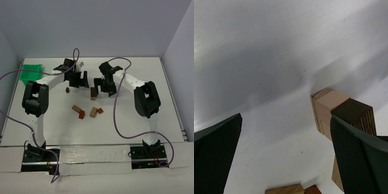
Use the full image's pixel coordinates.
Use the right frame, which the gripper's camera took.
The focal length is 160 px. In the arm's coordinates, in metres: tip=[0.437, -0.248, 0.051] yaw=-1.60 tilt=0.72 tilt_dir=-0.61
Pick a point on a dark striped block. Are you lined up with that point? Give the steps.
Dark striped block: pixel (359, 115)
Spot straight below the gripper: (271, 103)
Error right in the image ≈ 0.064 m
Error up in the image ≈ 0.002 m
Image right, in the arm's axes = (cos(yaw), sin(yaw)) = (cos(-1.60), sin(-1.60)) = (-0.029, -1.000)
Image up, in the arm's axes = (-sin(yaw), cos(yaw)) = (1.000, -0.029)
Move = error right * image right + error up * image up = 0.064 * (-0.029, -1.000) + 0.002 * (1.000, -0.029) = (0.000, -0.064) m
Target = tip + move = (0.437, -0.248) + (0.000, -0.064) = (0.437, -0.312) m
Distance to move = sqrt(0.000^2 + (-0.064)^2) = 0.064 m
Lined up (within 0.02 m)? 0.064 >= 0.02, so no
